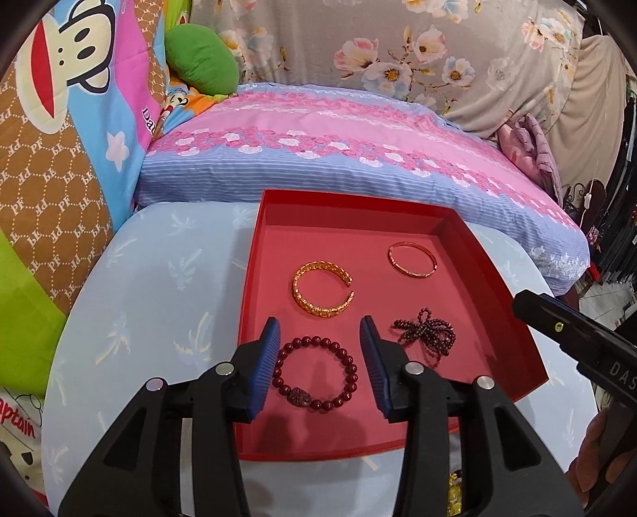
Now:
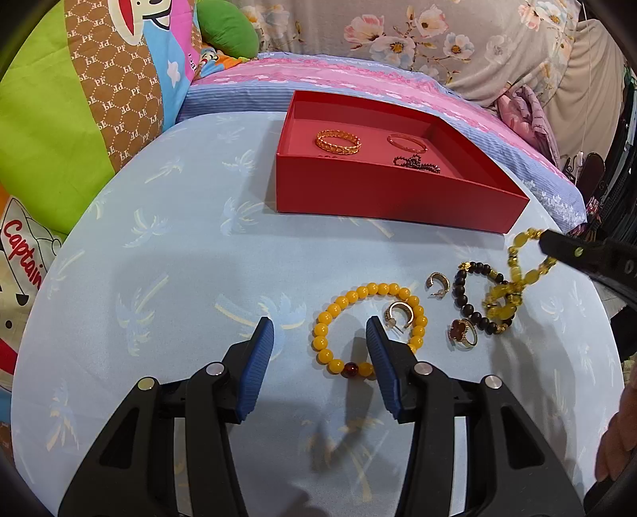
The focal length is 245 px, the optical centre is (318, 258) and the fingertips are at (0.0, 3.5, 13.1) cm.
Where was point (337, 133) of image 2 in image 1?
[321, 265]
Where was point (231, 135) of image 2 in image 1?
[184, 267]
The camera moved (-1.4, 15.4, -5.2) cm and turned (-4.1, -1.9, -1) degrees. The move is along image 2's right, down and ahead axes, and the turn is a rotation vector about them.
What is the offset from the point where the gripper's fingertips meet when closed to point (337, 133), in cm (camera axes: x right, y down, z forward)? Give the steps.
In image 1: (321, 265)
Lens distortion: too large to triangulate
Depth by eye ≈ 29.4 cm
Right of the camera ≈ 2.5 cm
Down from the camera ≈ -16.5 cm
From the fingertips = (right, down, depth) - fingertips = (2.5, -16.5, 29.4) - (0.0, 3.5, 13.1) = (2.5, -20.0, 16.3) cm
Between the fingers? no
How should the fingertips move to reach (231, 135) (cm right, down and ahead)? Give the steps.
In image 1: (184, 267)
Lens distortion: too large to triangulate
Depth by eye ≈ 27.8 cm
Right of the camera ≈ -11.4 cm
Down from the camera ≈ -16.0 cm
From the fingertips = (right, down, depth) - fingertips = (-11.4, -16.0, 27.8) - (0.0, 3.5, 13.1) = (-11.4, -19.5, 14.7) cm
Between the fingers? no
